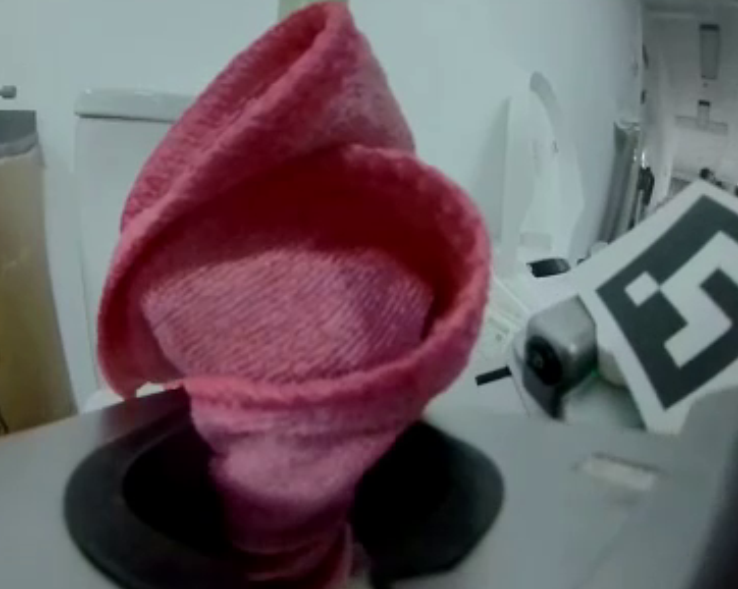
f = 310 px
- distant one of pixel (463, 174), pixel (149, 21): pixel (463, 174)
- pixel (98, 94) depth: 15 cm
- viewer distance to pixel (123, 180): 20 cm
